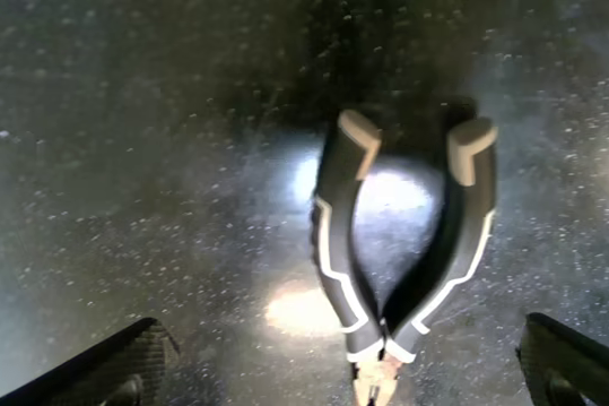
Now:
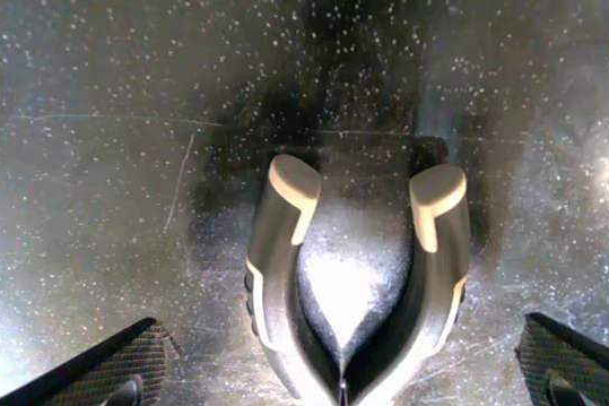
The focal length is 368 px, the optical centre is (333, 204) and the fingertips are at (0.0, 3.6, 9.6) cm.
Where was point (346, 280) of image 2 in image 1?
[389, 223]
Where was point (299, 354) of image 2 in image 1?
[353, 283]
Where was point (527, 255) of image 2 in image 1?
[541, 199]
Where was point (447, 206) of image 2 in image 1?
[483, 145]
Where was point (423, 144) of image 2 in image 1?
[458, 102]
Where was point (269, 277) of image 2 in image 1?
[336, 209]
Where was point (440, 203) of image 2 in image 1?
[477, 142]
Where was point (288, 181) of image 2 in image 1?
[357, 127]
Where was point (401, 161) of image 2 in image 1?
[439, 117]
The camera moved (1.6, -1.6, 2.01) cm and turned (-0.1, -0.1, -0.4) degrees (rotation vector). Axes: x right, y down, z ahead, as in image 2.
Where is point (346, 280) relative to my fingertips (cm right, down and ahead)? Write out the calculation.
Same point in image 1: (389, 223)
Lens distortion: small
With the camera's turn undone = (389, 223) rotated by (0.1, 0.1, 0.4) degrees = (390, 223)
Disparity in y = 223 - 280 = -57 px
Pixels from centre = 223 - 204 = 19 px
Depth = (focal length * move down - pixels from centre * move ahead) / disparity = (368 * (-1.6) - 19 * 2.01) / (-57) = (-588.8 - 38.19) / (-57) = -626.99 / (-57) = 11.0 cm
Right of the camera = (x - centre x) * depth / focal length = (346 - 333) * 11.0 / 368 = 0.4 cm
Down from the camera = (y - centre y) * depth / focal length = (280 - 204) * 11.0 / 368 = 2.3 cm
From the fingertips = (right, down, depth) - fingertips = (0.4, 2.3, 11.0) - (0.0, 3.6, 9.6) = (0.4, -1.3, 1.4) cm
Between the fingers? no
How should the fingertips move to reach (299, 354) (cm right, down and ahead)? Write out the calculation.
Same point in image 1: (353, 283)
Lens distortion: small
With the camera's turn undone = (353, 283) rotated by (0.1, 0.1, 0.4) degrees = (353, 282)
Disparity in y = 282 - 354 = -72 px
Pixels from centre = 282 - 204 = 78 px
Depth = (focal length * move down - pixels from centre * move ahead) / disparity = (368 * (-1.6) - 78 * 2.01) / (-72) = (-588.8 - 156.78) / (-72) = -745.58 / (-72) = 10.4 cm
Right of the camera = (x - centre x) * depth / focal length = (299 - 333) * 10.4 / 368 = -1.0 cm
Down from the camera = (y - centre y) * depth / focal length = (354 - 204) * 10.4 / 368 = 4.2 cm
From the fingertips = (right, down, depth) - fingertips = (-1.0, 4.2, 10.4) - (0.0, 3.6, 9.6) = (-1.0, 0.6, 0.8) cm
Between the fingers? yes
